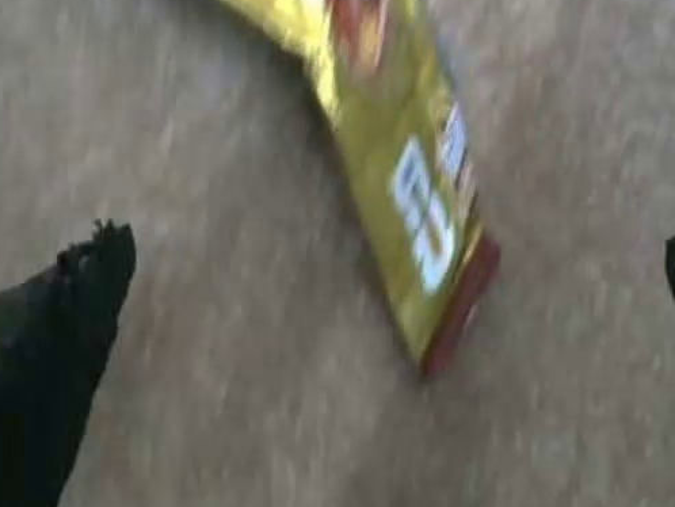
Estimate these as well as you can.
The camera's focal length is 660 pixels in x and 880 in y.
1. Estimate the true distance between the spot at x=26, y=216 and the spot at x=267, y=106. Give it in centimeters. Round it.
7
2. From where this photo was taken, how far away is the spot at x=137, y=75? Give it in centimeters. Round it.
18
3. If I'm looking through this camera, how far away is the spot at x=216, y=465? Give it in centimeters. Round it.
18
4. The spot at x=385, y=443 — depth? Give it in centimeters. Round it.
20
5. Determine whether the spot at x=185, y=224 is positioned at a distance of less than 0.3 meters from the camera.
Yes
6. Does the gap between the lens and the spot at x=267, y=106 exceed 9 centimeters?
Yes
